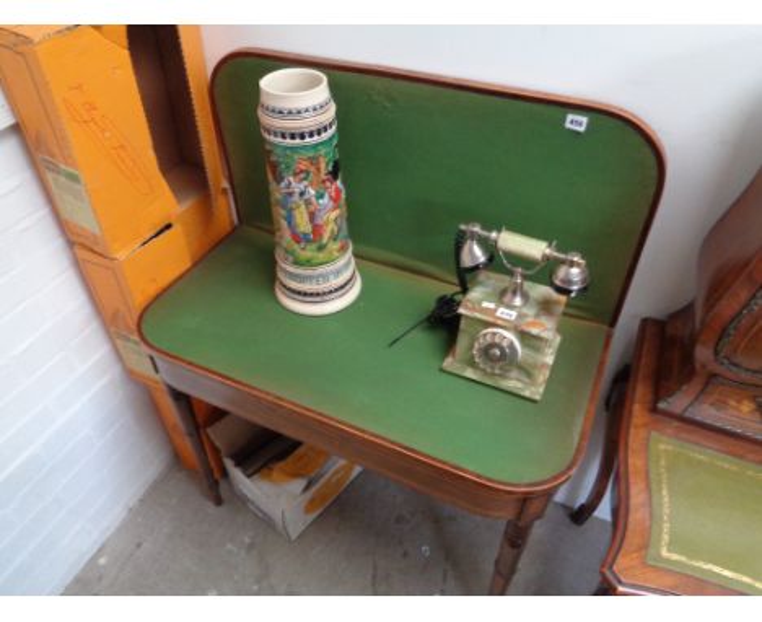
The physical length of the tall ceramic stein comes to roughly 0.43 m.
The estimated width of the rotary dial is 0.08 m.
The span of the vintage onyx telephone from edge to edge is 0.21 m.
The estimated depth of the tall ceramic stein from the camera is 1.42 m.
